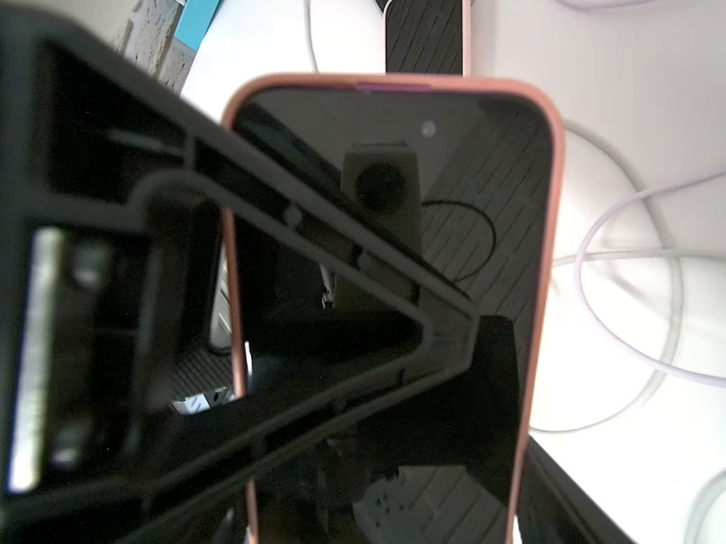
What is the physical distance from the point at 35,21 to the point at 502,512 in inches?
4.79

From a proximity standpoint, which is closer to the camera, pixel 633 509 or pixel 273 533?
pixel 273 533

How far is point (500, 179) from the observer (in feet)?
0.229

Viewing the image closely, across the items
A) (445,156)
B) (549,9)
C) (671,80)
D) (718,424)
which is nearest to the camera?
(445,156)

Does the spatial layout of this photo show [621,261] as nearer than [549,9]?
Yes

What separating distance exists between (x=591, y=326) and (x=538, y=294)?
0.173 meters

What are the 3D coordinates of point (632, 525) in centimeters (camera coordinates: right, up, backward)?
(16.5, -14.4, -18.8)

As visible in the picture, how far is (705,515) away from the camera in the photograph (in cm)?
17.0

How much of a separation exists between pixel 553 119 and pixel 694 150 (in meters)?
0.198

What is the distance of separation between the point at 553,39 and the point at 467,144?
0.238m

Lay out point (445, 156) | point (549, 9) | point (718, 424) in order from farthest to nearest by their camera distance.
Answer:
point (549, 9), point (718, 424), point (445, 156)

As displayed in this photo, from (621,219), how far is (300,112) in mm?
221

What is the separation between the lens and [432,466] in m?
0.084

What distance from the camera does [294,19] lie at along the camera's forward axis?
38.2cm

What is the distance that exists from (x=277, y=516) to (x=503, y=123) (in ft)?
0.347

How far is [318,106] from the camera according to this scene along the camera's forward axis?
0.071 metres

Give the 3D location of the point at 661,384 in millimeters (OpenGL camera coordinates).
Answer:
(180, -63, -184)

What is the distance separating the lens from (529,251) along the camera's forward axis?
0.073 meters

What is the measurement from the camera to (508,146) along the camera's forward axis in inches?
2.70

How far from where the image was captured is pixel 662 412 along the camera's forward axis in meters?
0.183

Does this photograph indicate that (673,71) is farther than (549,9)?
No

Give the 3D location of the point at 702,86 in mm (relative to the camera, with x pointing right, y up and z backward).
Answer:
(204, 104, -181)

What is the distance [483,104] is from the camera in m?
0.067
